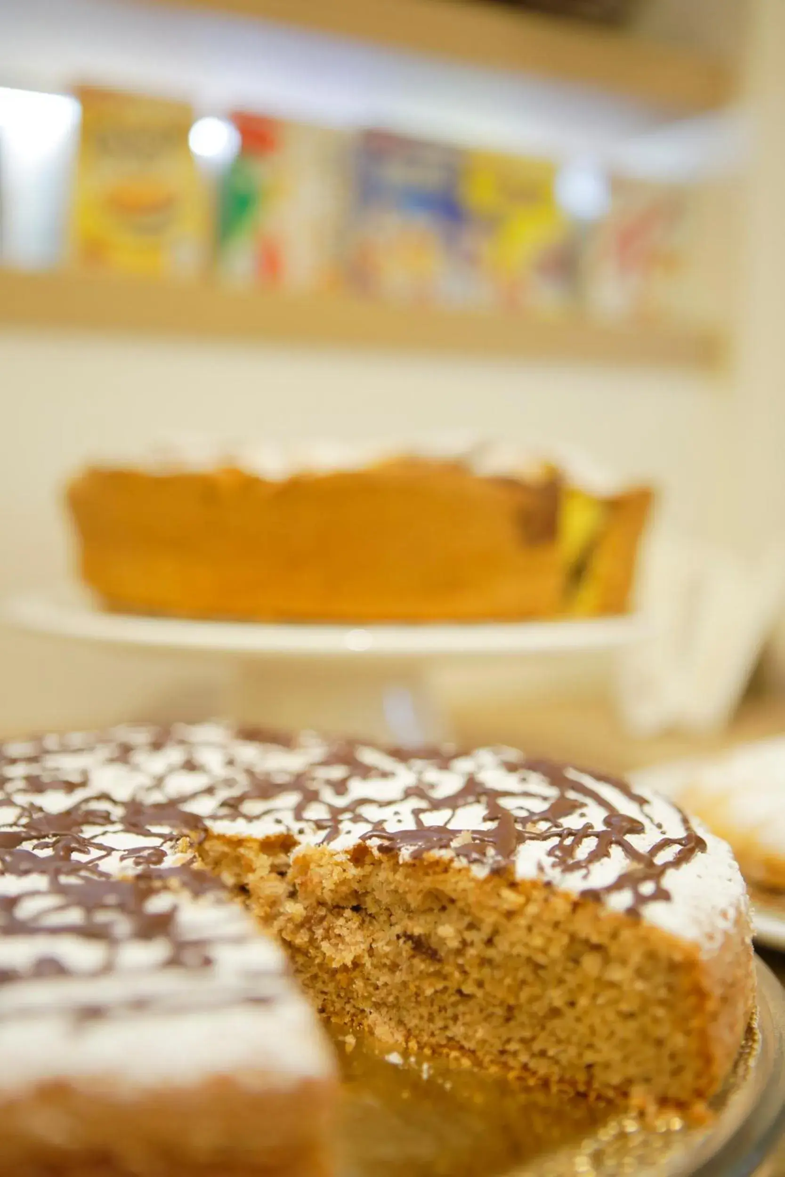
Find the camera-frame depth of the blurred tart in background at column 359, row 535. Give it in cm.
The depth is 77.7 cm.
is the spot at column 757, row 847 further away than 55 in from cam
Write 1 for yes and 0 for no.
0
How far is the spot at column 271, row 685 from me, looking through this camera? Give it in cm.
78.9 cm, roughly.
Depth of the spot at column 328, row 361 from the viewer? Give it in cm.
Estimated at 103.3 cm.
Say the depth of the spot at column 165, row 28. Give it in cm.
Close to 92.5 cm.
